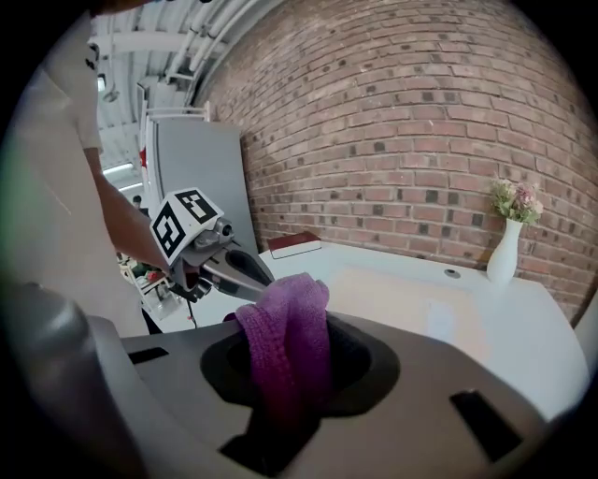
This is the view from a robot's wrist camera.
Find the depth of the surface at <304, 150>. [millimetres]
approximately 625 millimetres
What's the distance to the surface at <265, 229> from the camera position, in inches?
approximately 40.0 inches
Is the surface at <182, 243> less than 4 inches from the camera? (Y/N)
N
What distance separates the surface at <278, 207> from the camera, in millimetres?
approximately 860 millimetres
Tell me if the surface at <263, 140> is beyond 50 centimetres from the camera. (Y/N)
Y
